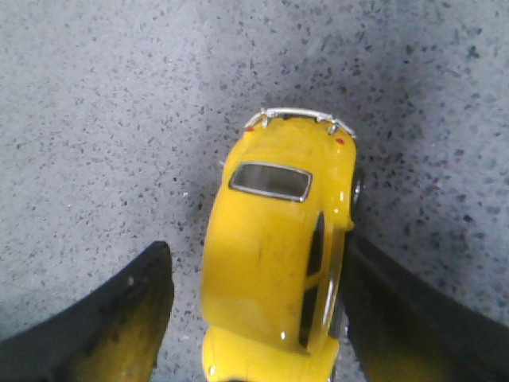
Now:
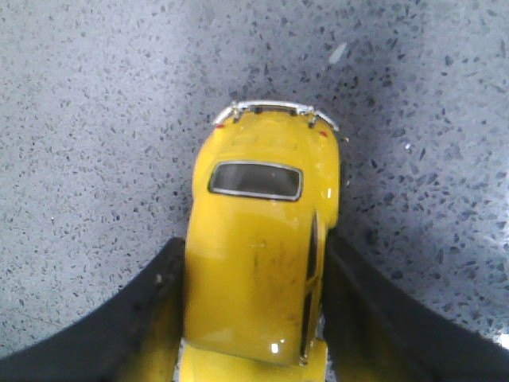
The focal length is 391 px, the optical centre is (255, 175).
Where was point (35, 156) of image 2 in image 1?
[54, 150]
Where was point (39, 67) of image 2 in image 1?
[57, 69]
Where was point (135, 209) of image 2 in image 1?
[141, 194]
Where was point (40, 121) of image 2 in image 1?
[58, 118]
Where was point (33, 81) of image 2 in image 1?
[52, 82]
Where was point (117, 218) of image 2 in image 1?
[125, 203]
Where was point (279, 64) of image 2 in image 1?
[264, 58]
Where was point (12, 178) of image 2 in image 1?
[34, 170]
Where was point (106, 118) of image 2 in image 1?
[114, 113]
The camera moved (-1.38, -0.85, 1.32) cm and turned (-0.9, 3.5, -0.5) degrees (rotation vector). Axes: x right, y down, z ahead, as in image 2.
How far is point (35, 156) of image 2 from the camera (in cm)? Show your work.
In image 1: (54, 150)
Lens distortion: small
With the camera's turn undone = (54, 150) rotated by (0.9, -3.5, 0.5) degrees = (23, 141)
Shift in y = 141 - 156 = -15 px
Pixels from centre = 141 - 175 = -34 px
Depth = (focal length × move down - pixels from centre × move ahead) / shift = (391 × (-0.85) - (-34) × 1.32) / (-15) = (-332.35 - (-44.88)) / (-15) = -287.47 / (-15) = 19.2 cm
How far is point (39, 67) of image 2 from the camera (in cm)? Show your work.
In image 1: (57, 69)
Lens distortion: small
With the camera's turn undone = (57, 69) rotated by (0.9, -3.5, 0.5) degrees = (26, 57)
Shift in x = 26 - 39 = -13 px
Pixels from centre = 26 - 255 = -229 px
Depth = (focal length × move right - pixels from centre × move ahead) / shift = (391 × (-1.38) - (-229) × 1.32) / (-13) = (-539.58 - (-302.28)) / (-13) = -237.3 / (-13) = 18.3 cm
